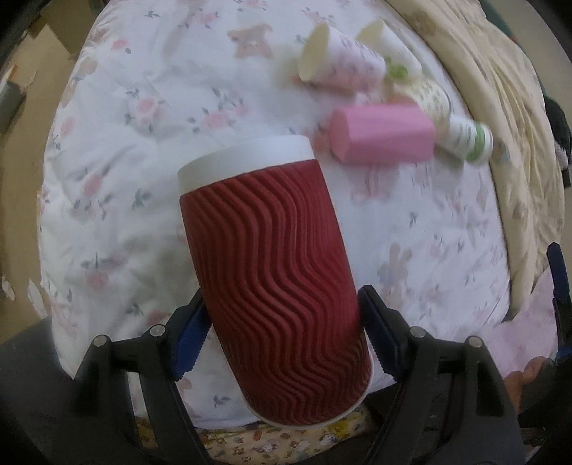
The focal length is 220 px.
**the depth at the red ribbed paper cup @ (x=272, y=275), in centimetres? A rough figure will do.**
7 centimetres

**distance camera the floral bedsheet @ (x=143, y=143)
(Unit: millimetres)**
152 millimetres

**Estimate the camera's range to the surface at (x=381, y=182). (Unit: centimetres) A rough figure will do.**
22 centimetres

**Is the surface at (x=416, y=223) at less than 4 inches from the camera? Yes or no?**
no

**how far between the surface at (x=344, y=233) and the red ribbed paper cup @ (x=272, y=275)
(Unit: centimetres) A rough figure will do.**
15 centimetres

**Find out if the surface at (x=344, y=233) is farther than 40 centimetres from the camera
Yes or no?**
no

